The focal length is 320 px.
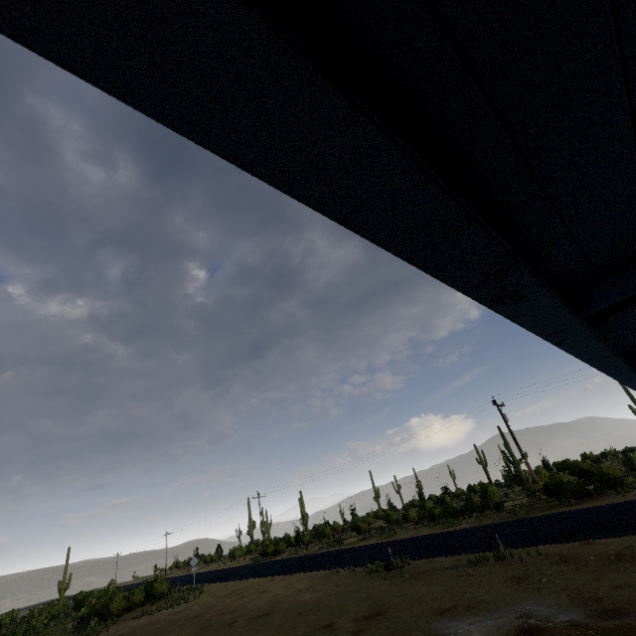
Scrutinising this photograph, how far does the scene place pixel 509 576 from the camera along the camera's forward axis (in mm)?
11008

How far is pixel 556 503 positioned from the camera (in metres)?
22.0

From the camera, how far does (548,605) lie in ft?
27.2

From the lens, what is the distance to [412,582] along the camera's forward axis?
13352 millimetres

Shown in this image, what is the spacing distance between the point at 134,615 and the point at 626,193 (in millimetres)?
35867

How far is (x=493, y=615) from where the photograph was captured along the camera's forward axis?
8.62 meters

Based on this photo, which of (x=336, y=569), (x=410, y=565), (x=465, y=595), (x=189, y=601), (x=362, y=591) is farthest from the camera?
(x=189, y=601)

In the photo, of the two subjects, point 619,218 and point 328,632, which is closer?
point 619,218

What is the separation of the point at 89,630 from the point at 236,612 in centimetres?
1565

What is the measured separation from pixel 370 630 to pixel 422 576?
195 inches

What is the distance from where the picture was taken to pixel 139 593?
94.1 feet

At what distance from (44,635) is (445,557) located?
37650 mm

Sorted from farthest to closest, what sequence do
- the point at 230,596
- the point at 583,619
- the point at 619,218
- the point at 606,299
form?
the point at 230,596 → the point at 583,619 → the point at 606,299 → the point at 619,218

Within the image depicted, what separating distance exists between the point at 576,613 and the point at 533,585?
2520 mm

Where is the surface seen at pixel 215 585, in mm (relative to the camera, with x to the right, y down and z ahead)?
(-9552, 24871, 29531)

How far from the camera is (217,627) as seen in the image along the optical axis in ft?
50.6

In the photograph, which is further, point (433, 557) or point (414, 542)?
point (414, 542)

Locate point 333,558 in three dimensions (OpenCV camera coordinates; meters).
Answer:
(1.24, 19.37, 25.56)

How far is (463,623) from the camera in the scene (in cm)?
865

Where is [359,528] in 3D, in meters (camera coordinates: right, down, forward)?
(5.26, 26.79, 40.53)

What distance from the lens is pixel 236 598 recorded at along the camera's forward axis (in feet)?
69.0

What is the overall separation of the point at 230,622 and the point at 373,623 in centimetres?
947

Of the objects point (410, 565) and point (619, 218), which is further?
point (410, 565)
